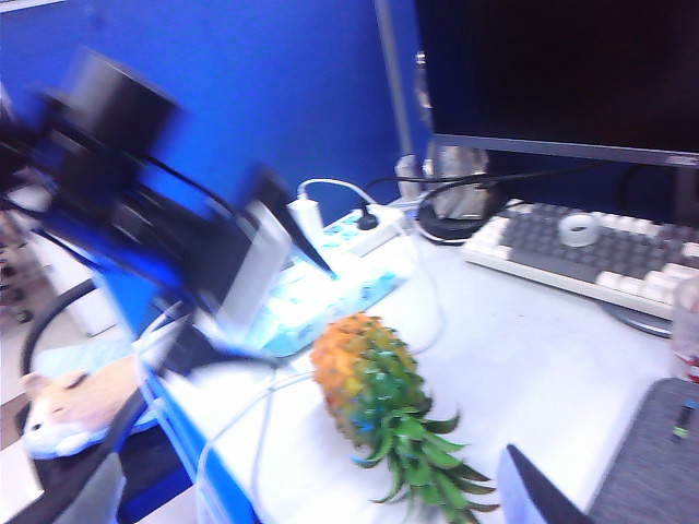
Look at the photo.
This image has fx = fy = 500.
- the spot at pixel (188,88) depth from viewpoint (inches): 27.9
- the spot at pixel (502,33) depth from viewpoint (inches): 22.1
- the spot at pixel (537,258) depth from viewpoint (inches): 26.0
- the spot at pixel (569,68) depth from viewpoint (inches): 20.7
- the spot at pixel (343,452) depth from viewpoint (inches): 19.3
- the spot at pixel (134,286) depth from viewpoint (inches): 28.8
